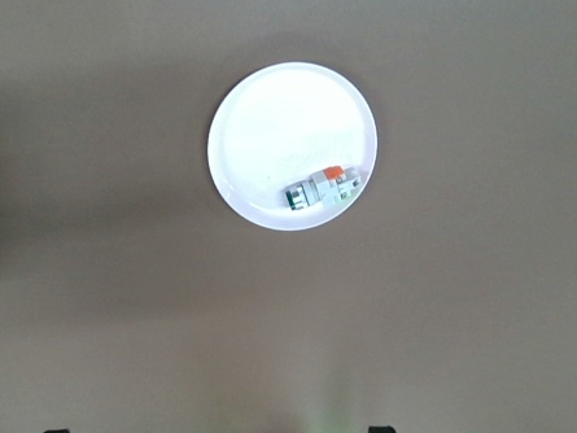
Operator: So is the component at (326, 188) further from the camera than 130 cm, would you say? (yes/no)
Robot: No
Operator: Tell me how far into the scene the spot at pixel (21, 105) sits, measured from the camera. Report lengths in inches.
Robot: 20.4 in
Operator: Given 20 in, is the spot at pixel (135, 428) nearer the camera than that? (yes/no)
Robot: No
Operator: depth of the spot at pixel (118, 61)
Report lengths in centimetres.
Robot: 51.6 cm
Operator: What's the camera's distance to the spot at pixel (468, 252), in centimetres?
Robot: 64.6 cm
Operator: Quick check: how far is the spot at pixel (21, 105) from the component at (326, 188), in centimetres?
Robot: 33.6 cm
